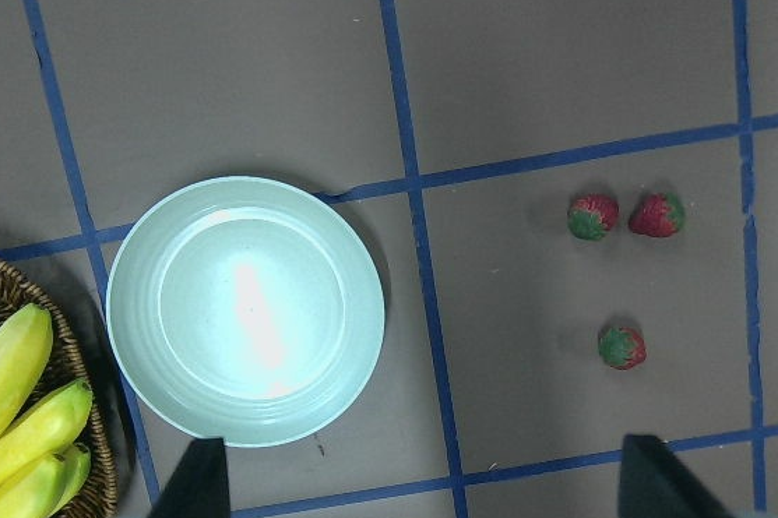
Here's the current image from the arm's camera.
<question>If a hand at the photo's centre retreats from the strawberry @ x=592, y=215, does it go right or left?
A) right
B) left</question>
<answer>B</answer>
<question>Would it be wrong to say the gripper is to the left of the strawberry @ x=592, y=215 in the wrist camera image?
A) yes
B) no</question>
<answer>B</answer>
